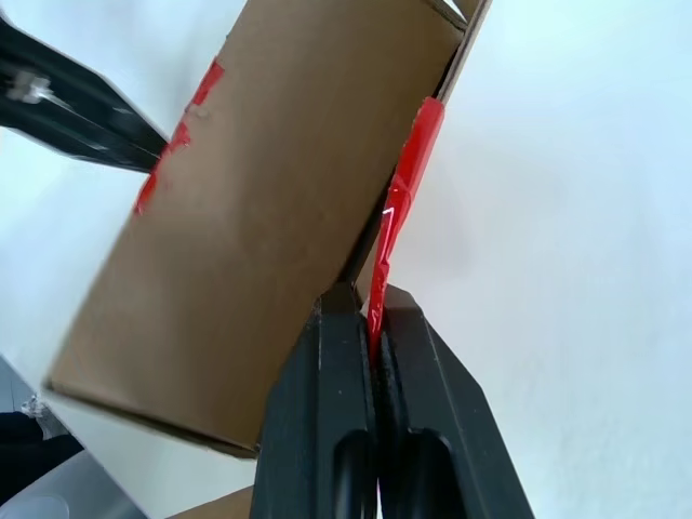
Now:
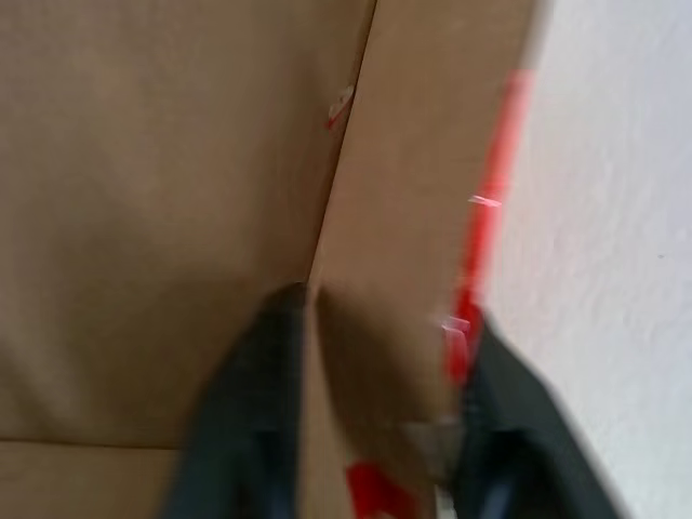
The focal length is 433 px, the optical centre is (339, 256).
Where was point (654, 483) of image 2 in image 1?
out of view
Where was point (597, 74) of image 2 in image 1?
[602, 342]
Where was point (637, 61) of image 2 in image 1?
[628, 341]
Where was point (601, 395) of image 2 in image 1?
out of view
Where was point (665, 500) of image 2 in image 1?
out of view
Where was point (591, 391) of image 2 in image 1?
out of view
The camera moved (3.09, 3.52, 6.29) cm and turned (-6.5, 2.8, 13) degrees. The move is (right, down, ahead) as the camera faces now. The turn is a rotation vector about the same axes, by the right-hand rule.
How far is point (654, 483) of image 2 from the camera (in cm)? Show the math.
In image 1: out of view, so can't triangulate
Estimated depth: about 9.8 cm
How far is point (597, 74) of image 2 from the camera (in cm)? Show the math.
In image 1: (602, 342)
Lens distortion: small
Without the rotation = (602, 342) rotated by (6.5, -2.8, -13) degrees = (579, 234)
Parallax in y = 234 - 74 = 160 px
Pixels from centre = 234 - 256 = -22 px
Depth = (focal length * move down - pixels from centre * move ahead) / parallax = (433 * 3.52 - (-22) * 6.29) / 160 = (1524.16 - (-138.38)) / 160 = 1662.54 / 160 = 10.4 cm
